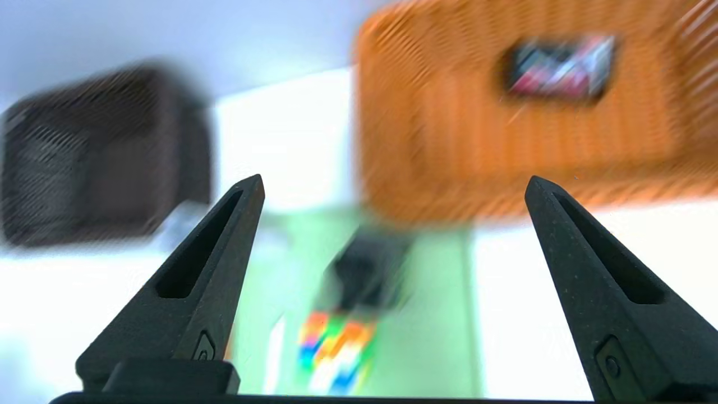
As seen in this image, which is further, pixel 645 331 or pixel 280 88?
pixel 280 88

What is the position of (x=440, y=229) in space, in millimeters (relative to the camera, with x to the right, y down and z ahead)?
(81, 23, 378)

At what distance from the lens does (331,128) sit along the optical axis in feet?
1.488

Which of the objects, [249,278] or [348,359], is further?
[249,278]

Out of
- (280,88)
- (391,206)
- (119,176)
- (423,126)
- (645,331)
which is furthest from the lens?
(119,176)

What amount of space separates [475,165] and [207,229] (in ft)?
1.064

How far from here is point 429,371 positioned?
0.353m

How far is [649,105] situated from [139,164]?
64.1cm

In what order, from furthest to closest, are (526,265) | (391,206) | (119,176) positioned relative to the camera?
(119,176) → (526,265) → (391,206)

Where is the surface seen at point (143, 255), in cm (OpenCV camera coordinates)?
(-30.9, 6.9, 51.4)

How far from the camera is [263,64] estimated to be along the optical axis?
1.415ft

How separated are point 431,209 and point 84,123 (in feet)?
1.731

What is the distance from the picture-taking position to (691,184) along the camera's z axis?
0.832 feet

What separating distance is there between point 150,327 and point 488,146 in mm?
363

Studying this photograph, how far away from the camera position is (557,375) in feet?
1.045

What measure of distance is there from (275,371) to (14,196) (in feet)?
1.449

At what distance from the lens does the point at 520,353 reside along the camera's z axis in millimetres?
332

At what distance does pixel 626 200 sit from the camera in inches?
10.61

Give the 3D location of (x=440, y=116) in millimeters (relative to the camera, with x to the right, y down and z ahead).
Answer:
(86, -100, 402)

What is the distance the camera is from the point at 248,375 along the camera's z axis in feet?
1.364

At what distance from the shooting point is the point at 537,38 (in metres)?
0.362

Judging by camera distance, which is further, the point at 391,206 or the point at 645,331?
the point at 391,206

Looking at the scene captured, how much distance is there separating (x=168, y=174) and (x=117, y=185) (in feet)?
0.747
